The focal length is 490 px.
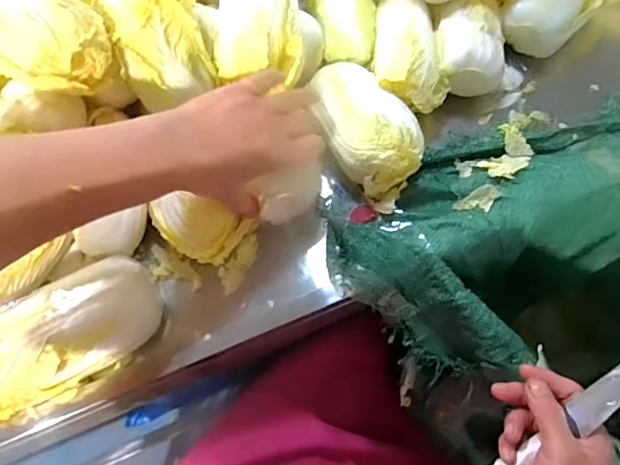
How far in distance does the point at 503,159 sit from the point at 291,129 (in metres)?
0.224

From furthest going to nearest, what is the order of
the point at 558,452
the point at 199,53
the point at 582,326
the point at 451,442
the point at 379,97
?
1. the point at 582,326
2. the point at 451,442
3. the point at 379,97
4. the point at 199,53
5. the point at 558,452

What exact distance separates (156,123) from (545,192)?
1.134 feet

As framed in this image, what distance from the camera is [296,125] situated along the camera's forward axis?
399 millimetres

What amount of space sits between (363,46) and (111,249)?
0.312m

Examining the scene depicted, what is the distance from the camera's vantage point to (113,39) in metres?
0.383

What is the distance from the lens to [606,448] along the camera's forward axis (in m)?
0.361

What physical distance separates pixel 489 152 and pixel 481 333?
0.585 feet

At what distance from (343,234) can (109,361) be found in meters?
0.222

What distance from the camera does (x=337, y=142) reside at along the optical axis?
1.498 ft

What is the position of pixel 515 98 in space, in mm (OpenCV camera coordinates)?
(224, -146, 517)

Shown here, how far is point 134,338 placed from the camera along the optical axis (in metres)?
0.420

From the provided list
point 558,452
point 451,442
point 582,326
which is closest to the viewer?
point 558,452

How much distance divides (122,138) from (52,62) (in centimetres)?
9.2

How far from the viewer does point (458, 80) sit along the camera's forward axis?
48.2 cm

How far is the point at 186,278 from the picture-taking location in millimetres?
453

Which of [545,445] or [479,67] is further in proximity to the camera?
[479,67]

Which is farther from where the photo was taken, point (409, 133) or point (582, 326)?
point (582, 326)

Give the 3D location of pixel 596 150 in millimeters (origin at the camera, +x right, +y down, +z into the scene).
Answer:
(283, -82, 466)

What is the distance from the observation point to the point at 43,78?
0.363 metres

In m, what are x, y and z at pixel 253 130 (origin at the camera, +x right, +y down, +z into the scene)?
(-0.042, -0.078, 0.373)

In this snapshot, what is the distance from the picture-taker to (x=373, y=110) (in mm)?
451

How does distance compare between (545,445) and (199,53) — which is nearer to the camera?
(545,445)
